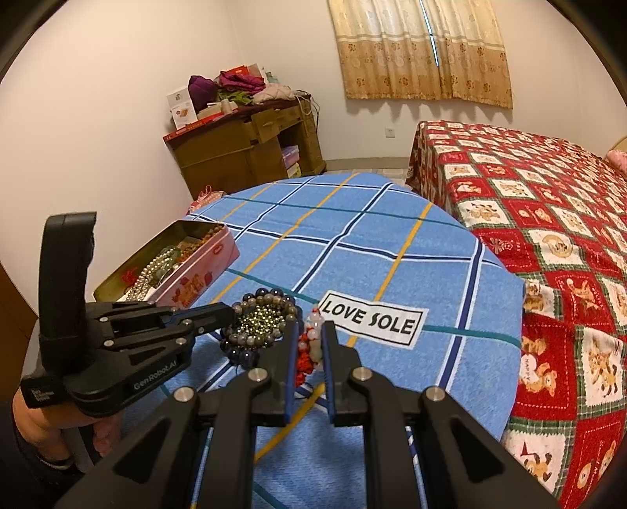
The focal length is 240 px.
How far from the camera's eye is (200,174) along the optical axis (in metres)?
1.30

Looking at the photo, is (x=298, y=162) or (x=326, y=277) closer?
(x=326, y=277)

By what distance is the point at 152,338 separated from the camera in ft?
0.41

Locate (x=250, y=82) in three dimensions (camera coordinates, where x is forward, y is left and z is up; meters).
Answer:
(1.236, 0.377, 1.252)

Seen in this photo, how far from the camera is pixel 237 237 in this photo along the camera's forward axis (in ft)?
1.15

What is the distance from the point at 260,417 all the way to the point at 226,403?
1.1 centimetres

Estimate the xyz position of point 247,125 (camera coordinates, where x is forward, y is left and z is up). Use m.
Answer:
(1.032, 0.296, 0.715)

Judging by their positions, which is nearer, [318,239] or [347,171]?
[318,239]

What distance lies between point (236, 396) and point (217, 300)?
20.5 cm

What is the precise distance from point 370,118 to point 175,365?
2230mm

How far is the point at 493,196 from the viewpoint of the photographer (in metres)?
0.30

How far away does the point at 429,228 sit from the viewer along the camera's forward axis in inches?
9.77

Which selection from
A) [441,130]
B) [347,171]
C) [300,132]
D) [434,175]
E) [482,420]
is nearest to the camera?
[482,420]

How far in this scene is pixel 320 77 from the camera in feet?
5.27

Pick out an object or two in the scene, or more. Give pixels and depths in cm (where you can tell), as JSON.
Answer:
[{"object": "open pink tin", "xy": [204, 274], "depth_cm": 27.2}, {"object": "gold bead chain", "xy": [258, 319]}, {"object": "red patterned cover", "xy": [549, 234]}, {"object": "wooden cabinet", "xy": [243, 148], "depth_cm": 111.7}]

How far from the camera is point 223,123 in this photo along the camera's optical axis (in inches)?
40.84

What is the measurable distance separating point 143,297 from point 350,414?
33.2 centimetres

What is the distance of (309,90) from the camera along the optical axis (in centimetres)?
171.7
